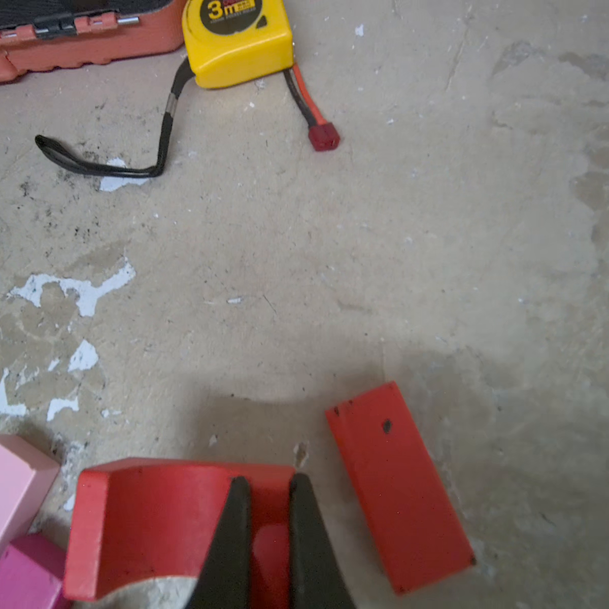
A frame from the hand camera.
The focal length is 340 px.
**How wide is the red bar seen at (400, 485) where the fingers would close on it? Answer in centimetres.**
approx. 2.9 centimetres

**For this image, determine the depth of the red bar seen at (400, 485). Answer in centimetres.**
approx. 12.2 centimetres

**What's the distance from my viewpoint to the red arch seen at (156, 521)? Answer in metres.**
approx. 0.102 metres

